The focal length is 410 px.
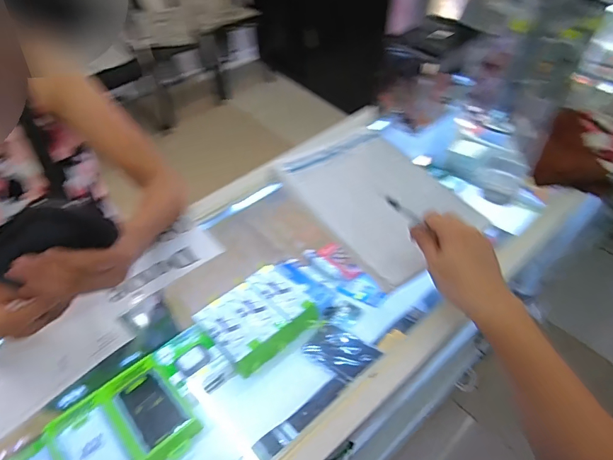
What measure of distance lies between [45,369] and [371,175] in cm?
52.0

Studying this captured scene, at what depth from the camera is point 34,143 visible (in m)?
0.618

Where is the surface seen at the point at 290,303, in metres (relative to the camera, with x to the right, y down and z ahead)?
(-0.029, 0.144, 0.772)

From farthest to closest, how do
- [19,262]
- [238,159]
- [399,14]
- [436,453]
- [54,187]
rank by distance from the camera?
[399,14]
[238,159]
[436,453]
[54,187]
[19,262]

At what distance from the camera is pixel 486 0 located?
68.3 centimetres

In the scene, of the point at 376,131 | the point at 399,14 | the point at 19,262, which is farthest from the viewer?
the point at 399,14

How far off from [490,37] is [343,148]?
11.55 inches

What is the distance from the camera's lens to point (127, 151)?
65.2 centimetres

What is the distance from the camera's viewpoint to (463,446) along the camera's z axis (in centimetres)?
103.8

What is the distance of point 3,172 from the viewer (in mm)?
587

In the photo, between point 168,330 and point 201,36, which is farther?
point 201,36

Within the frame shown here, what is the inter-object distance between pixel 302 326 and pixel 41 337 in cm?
40.7

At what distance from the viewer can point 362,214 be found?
0.623 meters

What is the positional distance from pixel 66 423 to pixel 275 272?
442mm

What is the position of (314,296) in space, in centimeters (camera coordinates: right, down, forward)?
(1.7, 13.3, 78.6)

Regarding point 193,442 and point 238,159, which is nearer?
point 193,442

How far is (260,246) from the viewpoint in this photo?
0.900 metres

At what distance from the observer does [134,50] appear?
2261mm

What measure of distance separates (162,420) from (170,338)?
0.159 metres

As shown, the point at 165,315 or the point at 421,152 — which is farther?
the point at 421,152

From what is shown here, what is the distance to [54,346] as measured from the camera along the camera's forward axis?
1.602 ft

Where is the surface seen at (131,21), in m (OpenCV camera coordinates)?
(-0.910, -1.072, 2.366)

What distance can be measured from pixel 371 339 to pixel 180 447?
37.6cm
